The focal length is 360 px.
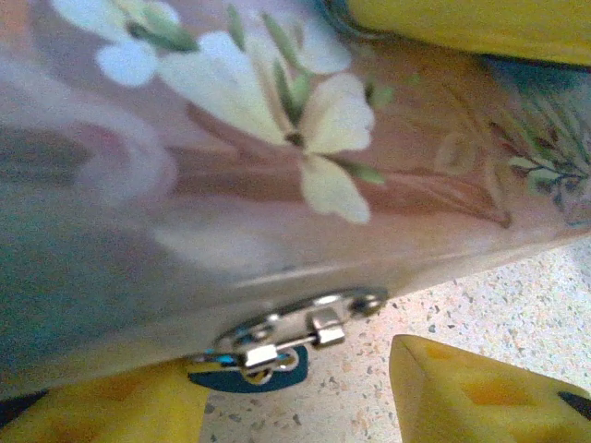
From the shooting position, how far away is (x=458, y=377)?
0.068 m

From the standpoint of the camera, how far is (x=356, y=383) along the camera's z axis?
0.126 meters

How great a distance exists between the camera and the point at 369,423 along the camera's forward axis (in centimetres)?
12.3

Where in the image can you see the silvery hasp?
[305, 323]

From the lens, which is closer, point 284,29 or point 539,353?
point 284,29

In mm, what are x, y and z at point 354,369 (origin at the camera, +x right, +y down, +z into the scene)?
(21, 53, 128)

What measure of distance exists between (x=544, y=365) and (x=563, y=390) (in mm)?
144

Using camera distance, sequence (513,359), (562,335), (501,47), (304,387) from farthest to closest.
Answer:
(562,335) → (513,359) → (304,387) → (501,47)

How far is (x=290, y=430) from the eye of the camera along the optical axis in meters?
0.110

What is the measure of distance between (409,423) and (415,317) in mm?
75

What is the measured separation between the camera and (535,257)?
0.683 ft

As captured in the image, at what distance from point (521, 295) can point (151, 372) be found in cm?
19.0

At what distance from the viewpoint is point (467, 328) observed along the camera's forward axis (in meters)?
0.161

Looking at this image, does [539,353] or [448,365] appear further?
[539,353]

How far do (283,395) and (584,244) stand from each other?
241 mm

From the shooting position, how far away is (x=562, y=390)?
2.47 inches

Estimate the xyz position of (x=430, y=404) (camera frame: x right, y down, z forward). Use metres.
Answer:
(0.025, 0.034, 0.067)

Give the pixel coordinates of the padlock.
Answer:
(231, 380)

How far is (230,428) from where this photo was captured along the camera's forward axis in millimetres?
103
